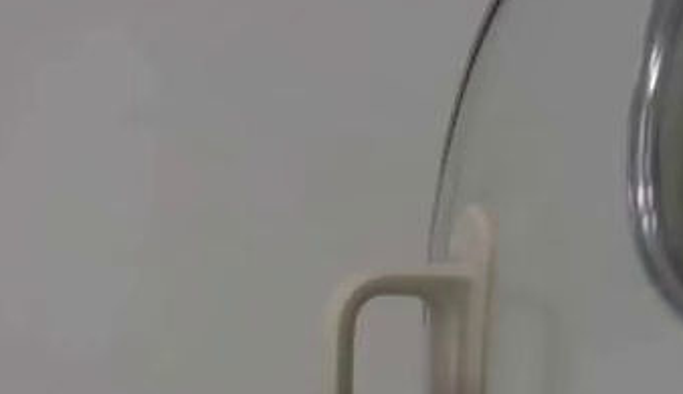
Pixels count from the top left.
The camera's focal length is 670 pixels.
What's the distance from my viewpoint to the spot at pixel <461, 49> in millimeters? 580 millimetres
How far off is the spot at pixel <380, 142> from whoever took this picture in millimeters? 577 millimetres
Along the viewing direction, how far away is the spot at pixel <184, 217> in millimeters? 586 millimetres
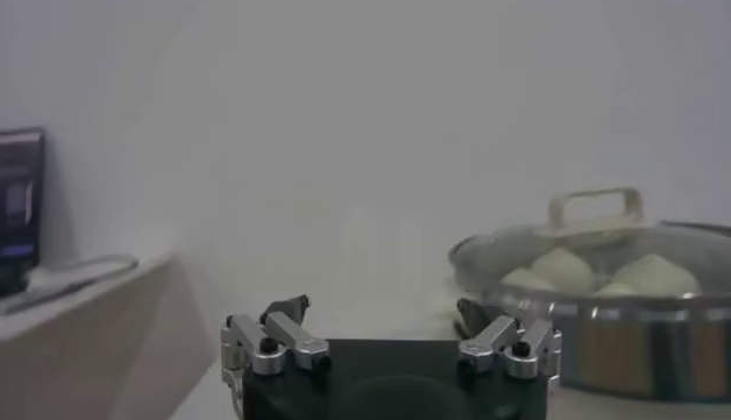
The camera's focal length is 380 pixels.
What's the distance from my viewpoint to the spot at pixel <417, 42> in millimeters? 679 millimetres
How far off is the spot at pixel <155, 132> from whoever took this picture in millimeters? 707 millimetres
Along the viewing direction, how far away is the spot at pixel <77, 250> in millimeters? 726 millimetres
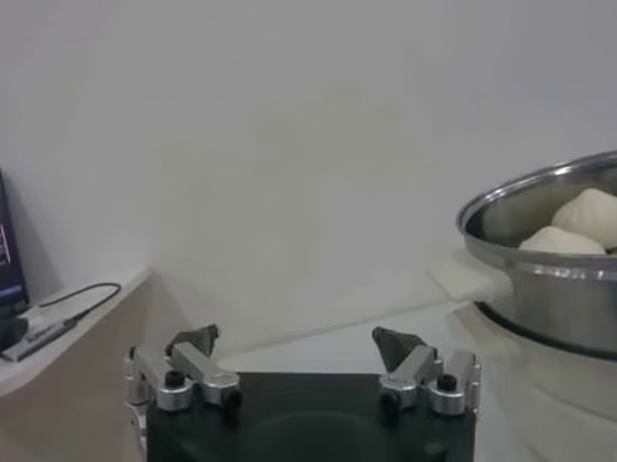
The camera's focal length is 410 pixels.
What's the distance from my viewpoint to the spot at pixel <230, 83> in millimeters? 657 millimetres
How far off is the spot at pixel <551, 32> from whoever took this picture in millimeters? 600 millimetres
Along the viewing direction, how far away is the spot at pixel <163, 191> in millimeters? 700 millimetres
